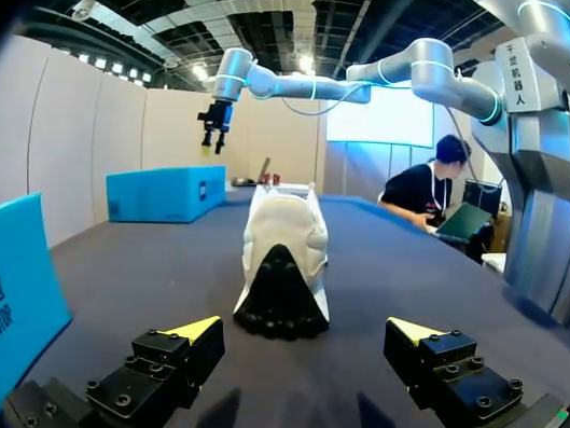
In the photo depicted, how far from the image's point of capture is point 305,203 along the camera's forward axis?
0.186m

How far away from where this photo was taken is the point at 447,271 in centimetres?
31.1

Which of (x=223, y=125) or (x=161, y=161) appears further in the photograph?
(x=161, y=161)

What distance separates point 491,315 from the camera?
0.176 m

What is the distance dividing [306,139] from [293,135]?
0.156 meters

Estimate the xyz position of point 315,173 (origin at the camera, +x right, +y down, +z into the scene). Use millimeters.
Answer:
(335, -466, 2541)

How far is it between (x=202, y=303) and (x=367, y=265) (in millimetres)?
254

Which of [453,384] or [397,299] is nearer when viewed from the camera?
[453,384]

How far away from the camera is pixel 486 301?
206 mm

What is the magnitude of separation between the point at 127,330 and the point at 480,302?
42.8 cm

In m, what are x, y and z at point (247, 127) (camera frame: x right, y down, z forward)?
(-0.462, -1.032, 2.571)

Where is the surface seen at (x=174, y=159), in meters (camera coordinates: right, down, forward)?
(-1.391, -0.704, 2.559)

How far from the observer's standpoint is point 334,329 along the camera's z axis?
0.194m

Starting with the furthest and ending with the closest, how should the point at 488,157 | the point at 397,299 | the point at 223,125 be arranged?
the point at 488,157 → the point at 223,125 → the point at 397,299

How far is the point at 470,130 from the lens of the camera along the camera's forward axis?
2029 mm

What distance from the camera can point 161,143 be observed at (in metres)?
2.392

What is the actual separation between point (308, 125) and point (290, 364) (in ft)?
8.358

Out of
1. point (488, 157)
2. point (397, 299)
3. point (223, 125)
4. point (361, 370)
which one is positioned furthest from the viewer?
point (488, 157)

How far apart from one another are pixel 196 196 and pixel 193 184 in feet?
0.139

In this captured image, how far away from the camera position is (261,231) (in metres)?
0.185

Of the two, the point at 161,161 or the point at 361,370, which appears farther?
the point at 161,161

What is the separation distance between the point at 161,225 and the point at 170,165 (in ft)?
7.850

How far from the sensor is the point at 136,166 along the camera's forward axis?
2.198 m
